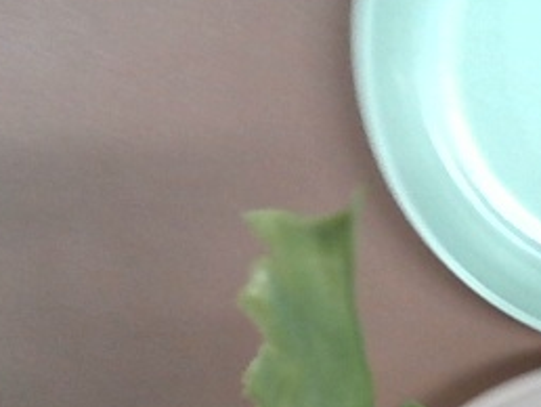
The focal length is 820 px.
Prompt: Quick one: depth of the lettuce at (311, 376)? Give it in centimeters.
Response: 13.8 centimeters.

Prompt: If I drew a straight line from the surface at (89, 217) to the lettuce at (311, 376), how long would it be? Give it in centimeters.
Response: 18.2 centimeters.

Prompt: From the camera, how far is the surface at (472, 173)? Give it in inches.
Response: 10.2 inches.

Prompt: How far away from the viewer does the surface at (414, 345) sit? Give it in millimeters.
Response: 286 millimeters.

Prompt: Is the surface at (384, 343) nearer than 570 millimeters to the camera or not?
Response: Yep.

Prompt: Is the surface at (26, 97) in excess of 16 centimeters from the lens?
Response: Yep.

